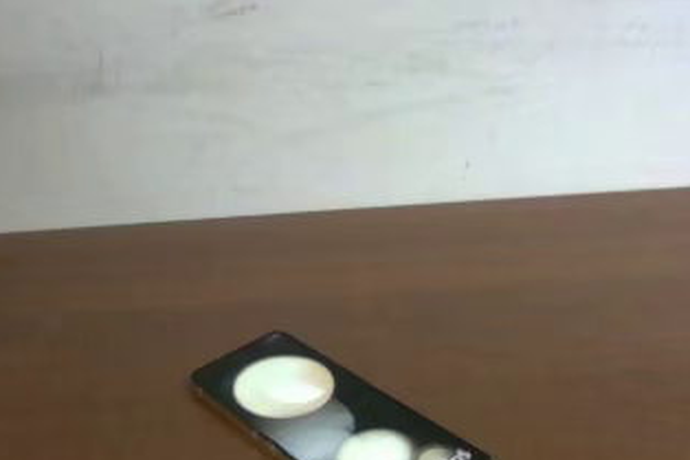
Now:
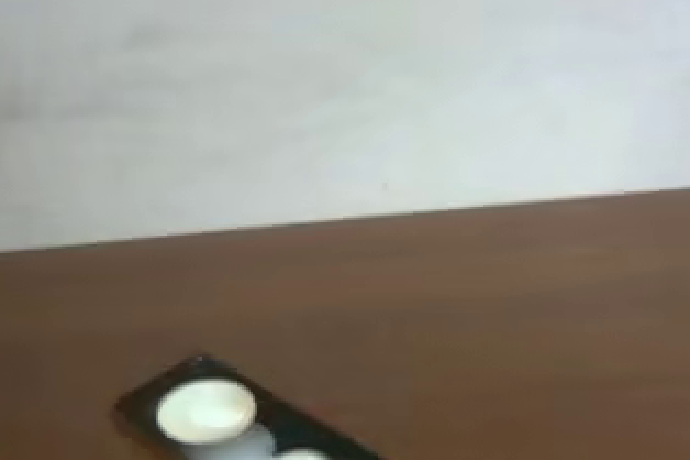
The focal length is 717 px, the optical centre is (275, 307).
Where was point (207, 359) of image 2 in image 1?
[284, 337]
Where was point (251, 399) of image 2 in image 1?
[329, 377]
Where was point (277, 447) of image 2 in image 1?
[356, 426]
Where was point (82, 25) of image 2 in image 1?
[167, 0]
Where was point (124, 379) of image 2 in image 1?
[201, 353]
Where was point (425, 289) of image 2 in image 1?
[508, 275]
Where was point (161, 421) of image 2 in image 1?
[237, 394]
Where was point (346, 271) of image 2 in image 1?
[425, 255]
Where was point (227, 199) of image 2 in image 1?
[304, 180]
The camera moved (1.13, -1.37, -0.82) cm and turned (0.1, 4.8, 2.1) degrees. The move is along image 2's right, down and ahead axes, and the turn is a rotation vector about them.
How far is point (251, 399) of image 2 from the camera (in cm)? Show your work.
Match in image 1: (329, 377)
Lens distortion: small
With the camera's turn undone = (329, 377) rotated by (-0.1, -4.8, -2.1) degrees = (271, 377)
Parallax in y = 377 - 399 = -22 px
Pixels from centre = 377 - 307 = 70 px
Depth = (focal length × move down - pixels from centre × move ahead) / parallax = (717 × (-1.37) - 70 × (-0.82)) / (-22) = (-982.29 - (-57.4)) / (-22) = -924.89 / (-22) = 42.0 cm
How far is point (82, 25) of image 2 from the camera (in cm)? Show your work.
Match in image 1: (167, 0)
Lens distortion: small
With the camera's turn undone = (167, 0) rotated by (-0.1, -4.8, -2.1) degrees = (93, 2)
Parallax in y = 2 - 25 = -23 px
Pixels from centre = 2 - 307 = -305 px
Depth = (focal length × move down - pixels from centre × move ahead) / parallax = (717 × (-1.37) - (-305) × (-0.82)) / (-23) = (-982.29 - 250.1) / (-23) = -1232.39 / (-23) = 53.6 cm
